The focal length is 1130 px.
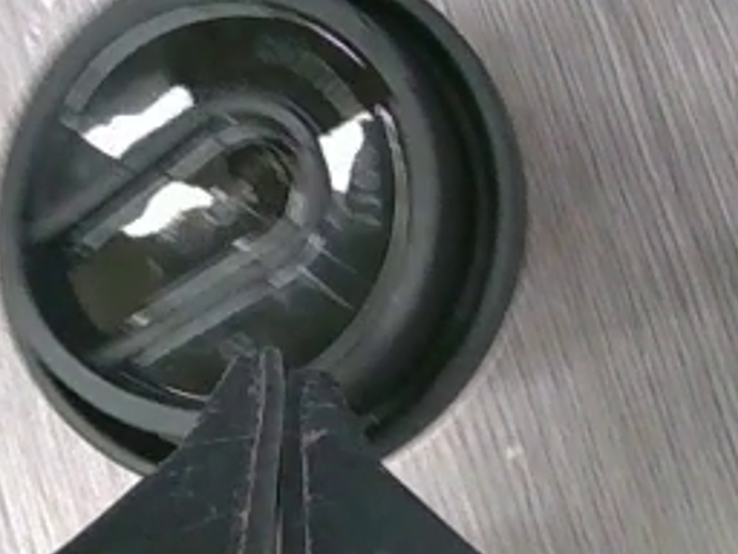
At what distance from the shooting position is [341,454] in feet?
0.361

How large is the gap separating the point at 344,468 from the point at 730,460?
0.172 m

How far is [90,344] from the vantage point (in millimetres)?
169

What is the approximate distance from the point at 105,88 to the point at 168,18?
15mm

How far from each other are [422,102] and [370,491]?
0.239 ft

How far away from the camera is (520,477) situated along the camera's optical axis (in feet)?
0.869

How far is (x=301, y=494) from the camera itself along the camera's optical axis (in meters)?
0.099

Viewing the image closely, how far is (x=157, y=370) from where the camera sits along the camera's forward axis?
16.7cm

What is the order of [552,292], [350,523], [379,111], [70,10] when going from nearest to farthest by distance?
[350,523] → [379,111] → [552,292] → [70,10]

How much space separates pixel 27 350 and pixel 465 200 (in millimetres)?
71

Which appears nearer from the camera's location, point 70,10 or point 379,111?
point 379,111

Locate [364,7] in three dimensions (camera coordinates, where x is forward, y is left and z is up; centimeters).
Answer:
(16.7, 0.1, 4.0)

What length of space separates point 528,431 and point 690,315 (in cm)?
4.5

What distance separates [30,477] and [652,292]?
0.165 metres

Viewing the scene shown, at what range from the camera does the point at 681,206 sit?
259 mm

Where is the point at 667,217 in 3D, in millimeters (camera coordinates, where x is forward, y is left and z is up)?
(259, -67, 13)

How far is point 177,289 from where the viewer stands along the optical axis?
16.6cm

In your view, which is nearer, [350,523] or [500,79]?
[350,523]

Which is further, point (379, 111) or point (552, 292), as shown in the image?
point (552, 292)

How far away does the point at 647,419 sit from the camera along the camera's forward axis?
0.259 m

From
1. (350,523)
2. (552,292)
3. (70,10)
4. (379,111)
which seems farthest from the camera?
(70,10)

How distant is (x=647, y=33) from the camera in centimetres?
26.1

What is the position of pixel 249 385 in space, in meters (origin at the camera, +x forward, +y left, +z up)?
(0.133, 0.014, -0.013)
